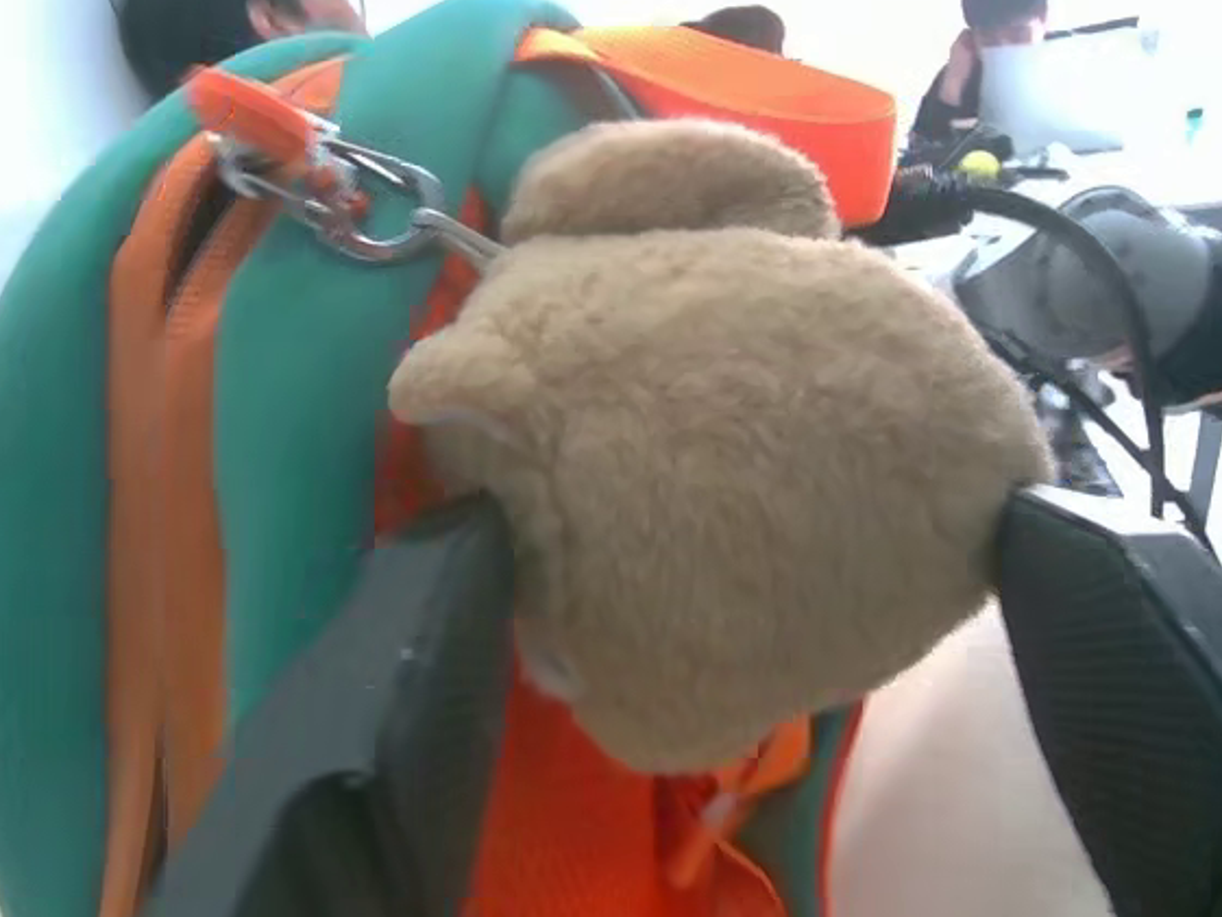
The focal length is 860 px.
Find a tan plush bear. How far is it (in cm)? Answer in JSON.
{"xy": [752, 449], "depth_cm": 8.8}
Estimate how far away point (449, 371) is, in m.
0.088
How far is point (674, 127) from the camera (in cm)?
10.8
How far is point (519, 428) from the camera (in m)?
0.088
